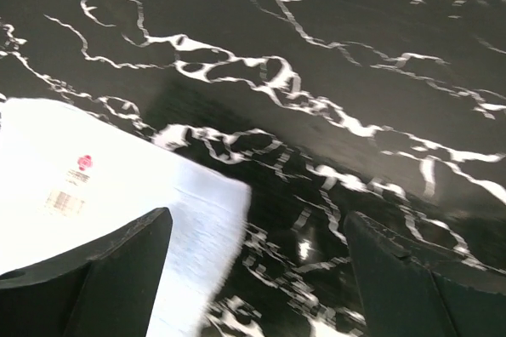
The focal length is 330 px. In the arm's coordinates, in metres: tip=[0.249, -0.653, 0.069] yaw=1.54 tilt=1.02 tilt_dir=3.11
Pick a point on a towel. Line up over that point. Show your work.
Towel: at (71, 177)
Spot straight below the gripper: (258, 223)
Error right in the picture ≈ -0.114 m
Error up in the picture ≈ 0.027 m
Picture right, in the arm's axes = (cos(yaw), sin(yaw)) = (cos(1.54), sin(1.54)) = (0.031, 1.000)
Picture up, in the arm's axes = (-sin(yaw), cos(yaw)) = (-1.000, 0.031)
Move = error right × picture right + error up × picture up = -0.114 × (0.031, 1.000) + 0.027 × (-1.000, 0.031) = (-0.031, -0.113) m
New position = tip + move = (0.249, -0.653) + (-0.031, -0.113) = (0.218, -0.766) m
Distance to move = √((-0.031)² + (-0.113)²) = 0.117 m
Lined up before moving (within 0.02 m)? 0.117 ≥ 0.02, so no
